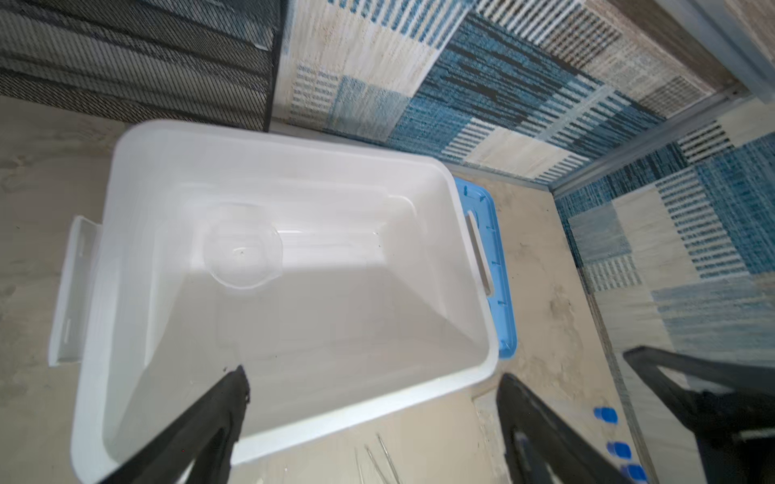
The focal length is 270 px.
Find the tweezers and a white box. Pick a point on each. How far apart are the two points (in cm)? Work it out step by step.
Tweezers: at (390, 462), depth ≈ 36.4 cm
White box: at (294, 142), depth ≈ 27.1 cm
Offset in the image plane ≈ 38.6 cm
Depth offset = 36.4 − 27.1 = 9.3 cm
Straight-line distance = √(offset in the image plane² + depth offset²) = √(38.6² + 9.3²) = 39.7 cm
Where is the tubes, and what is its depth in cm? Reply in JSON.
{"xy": [606, 414], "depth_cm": 33.9}
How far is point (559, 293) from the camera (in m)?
0.629
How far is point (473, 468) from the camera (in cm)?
40.7
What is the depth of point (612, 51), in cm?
43.3
